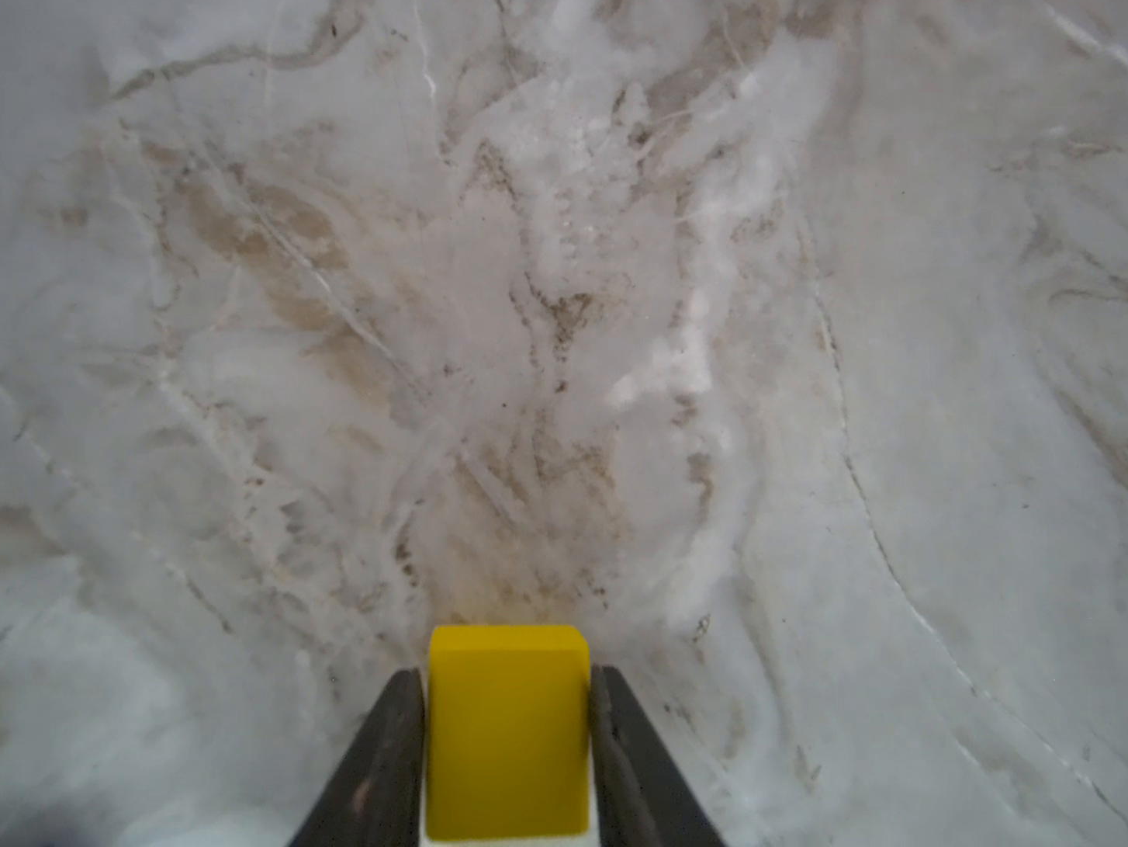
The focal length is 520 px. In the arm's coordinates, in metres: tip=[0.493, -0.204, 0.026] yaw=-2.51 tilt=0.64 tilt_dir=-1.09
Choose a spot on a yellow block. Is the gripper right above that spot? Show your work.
Yellow block: at (506, 739)
Where the gripper would land: (509, 710)
Error right in the image ≈ -0.001 m
Error up in the image ≈ -0.002 m
Image right, in the arm's axes = (cos(yaw), sin(yaw)) = (cos(-2.51), sin(-2.51)) = (-0.807, -0.590)
Image up, in the arm's axes = (-sin(yaw), cos(yaw)) = (0.590, -0.807)
Move = error right × image right + error up × image up = -0.001 × (-0.807, -0.590) + (-0.002) × (0.590, -0.807) = (0.000, 0.002) m
New position = tip + move = (0.493, -0.204) + (0.000, 0.002) = (0.493, -0.202) m
Distance to move = √(0.000² + 0.002²) = 0.002 m
Lined up (within 0.02 m)? 0.002 < 0.02, so yes
